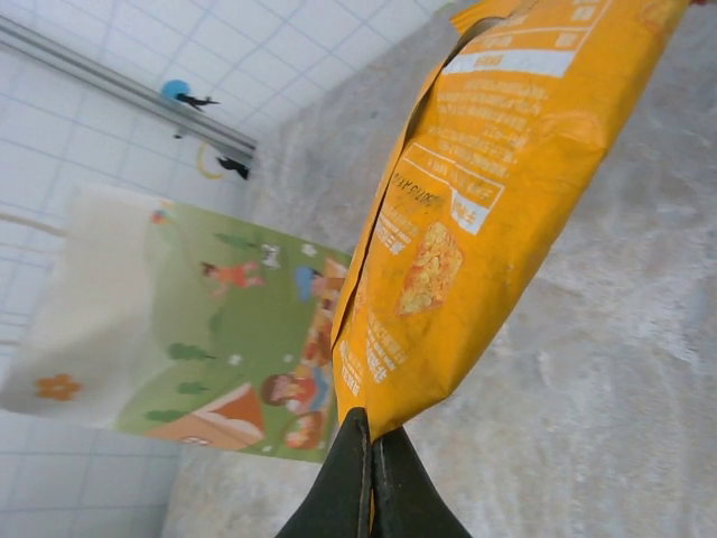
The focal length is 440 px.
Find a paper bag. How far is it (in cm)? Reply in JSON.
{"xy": [168, 325], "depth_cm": 29.9}
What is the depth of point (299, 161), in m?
0.670
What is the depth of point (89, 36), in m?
0.655
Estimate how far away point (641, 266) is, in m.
0.256
